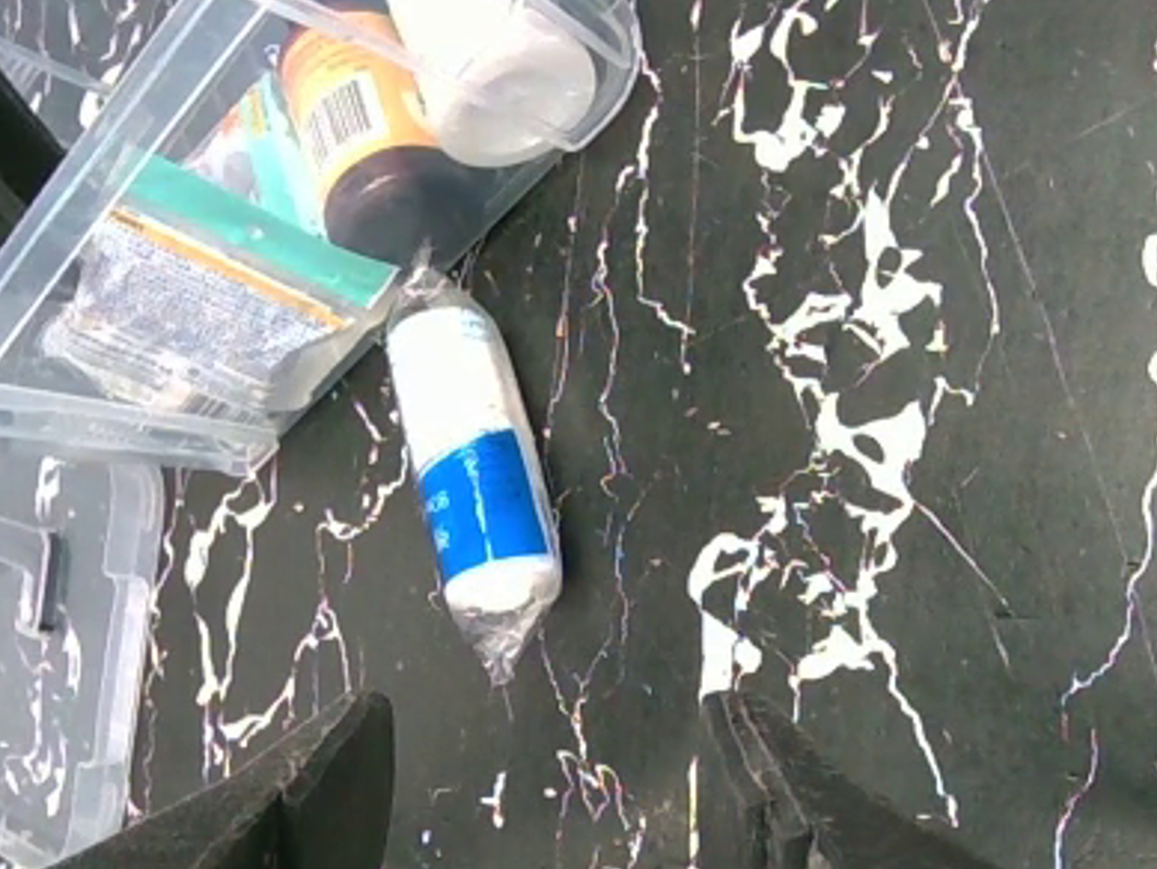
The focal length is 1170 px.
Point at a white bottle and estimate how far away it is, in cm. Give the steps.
Pixel: (462, 406)
Opposite edges: (434, 294), (520, 650)
Apparent size = sqrt((520 - 434)**2 + (650 - 294)**2) = 366 px
True size ~ 10.1 cm
Depth = focal length * true size / apparent size = 1170 * 10.1 / 366 = 32.3 cm
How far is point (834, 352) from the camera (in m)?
0.283
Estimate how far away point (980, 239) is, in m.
0.263
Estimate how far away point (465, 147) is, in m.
0.310
